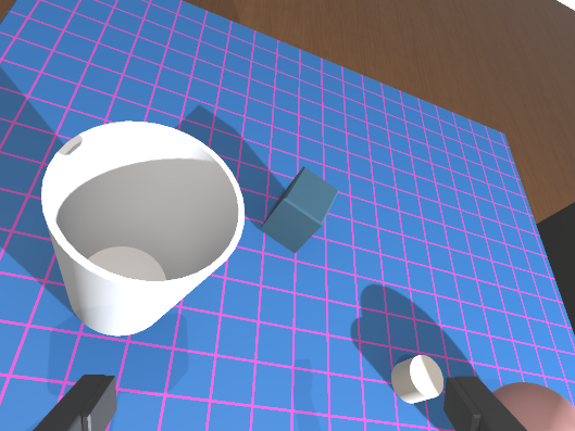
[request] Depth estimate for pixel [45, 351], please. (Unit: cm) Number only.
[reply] 23.3
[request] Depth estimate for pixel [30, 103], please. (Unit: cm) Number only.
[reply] 30.4
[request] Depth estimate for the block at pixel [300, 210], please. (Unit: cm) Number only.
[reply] 29.8
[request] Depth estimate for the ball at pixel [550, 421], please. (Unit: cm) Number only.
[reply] 27.1
